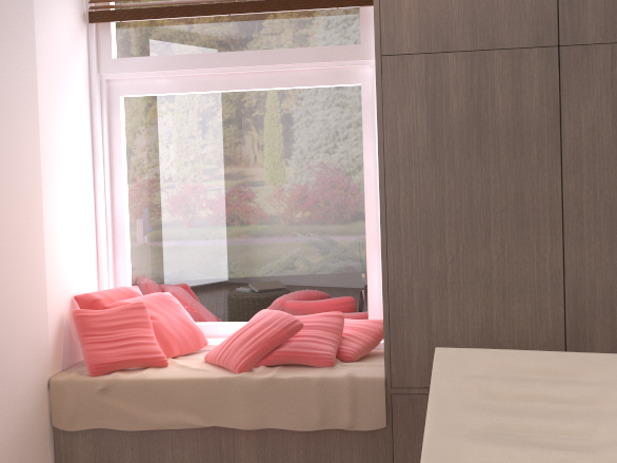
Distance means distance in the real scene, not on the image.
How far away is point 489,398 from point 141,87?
244 cm

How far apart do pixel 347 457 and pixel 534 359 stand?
1142 mm

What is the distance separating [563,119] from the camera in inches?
141

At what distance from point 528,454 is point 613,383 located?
0.33 metres

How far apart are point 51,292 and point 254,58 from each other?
1.43 metres

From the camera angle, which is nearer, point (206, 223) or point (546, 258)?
point (546, 258)

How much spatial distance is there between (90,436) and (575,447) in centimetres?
207

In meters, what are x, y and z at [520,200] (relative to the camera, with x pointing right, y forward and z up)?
(0.82, 3.63, 0.12)

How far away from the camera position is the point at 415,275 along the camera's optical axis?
3701mm

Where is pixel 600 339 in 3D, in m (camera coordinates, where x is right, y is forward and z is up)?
(1.13, 3.62, -0.41)

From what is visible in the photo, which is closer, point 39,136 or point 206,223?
point 39,136

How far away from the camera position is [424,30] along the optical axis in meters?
3.64

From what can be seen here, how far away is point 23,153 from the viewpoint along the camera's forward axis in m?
3.78

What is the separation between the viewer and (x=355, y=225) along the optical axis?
4.44 meters

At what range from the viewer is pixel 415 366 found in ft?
12.2

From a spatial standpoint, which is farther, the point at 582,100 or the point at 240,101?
the point at 240,101

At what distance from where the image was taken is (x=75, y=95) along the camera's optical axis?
4276 mm

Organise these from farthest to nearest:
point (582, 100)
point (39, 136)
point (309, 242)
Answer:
point (309, 242)
point (39, 136)
point (582, 100)

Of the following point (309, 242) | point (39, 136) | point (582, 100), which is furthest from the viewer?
point (309, 242)

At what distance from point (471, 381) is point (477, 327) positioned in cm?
76

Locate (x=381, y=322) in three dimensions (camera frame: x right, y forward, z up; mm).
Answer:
(334, 4268, -413)

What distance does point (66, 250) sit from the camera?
4139 millimetres

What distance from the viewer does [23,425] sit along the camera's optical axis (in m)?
3.76
